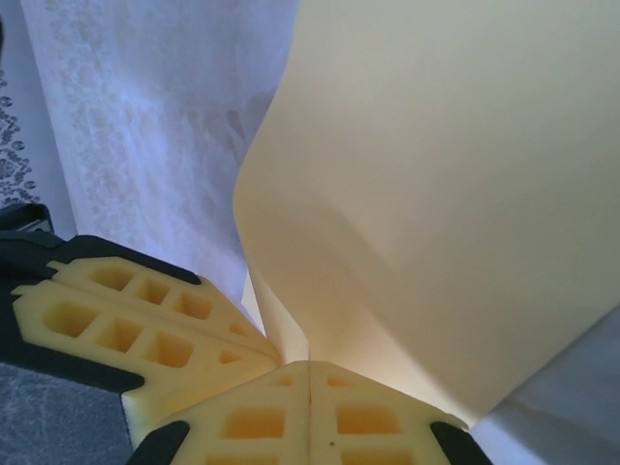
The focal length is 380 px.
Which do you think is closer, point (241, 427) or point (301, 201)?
point (241, 427)

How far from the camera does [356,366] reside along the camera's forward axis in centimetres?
11.8

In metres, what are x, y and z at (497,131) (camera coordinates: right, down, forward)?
(0.034, -0.019, 0.069)

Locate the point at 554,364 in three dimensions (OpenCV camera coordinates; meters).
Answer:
(0.046, 0.024, 0.071)

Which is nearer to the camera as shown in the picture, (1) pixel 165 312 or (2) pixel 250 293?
(1) pixel 165 312

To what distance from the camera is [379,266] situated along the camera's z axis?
0.100m

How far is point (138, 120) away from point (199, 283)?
0.147 m

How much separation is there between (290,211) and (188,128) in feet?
0.251

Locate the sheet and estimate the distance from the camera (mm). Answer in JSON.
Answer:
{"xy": [436, 174], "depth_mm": 81}

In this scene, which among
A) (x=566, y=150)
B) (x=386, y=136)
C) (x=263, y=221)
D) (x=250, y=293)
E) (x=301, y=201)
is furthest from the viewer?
(x=250, y=293)

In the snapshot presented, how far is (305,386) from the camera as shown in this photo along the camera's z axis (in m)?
0.077

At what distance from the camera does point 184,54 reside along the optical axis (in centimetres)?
15.5

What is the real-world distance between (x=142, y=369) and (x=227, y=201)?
89mm

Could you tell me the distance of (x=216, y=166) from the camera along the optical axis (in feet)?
0.516

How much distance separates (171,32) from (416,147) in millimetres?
129

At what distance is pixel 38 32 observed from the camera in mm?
387

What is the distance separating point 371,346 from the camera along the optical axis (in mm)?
110

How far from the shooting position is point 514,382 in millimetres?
78
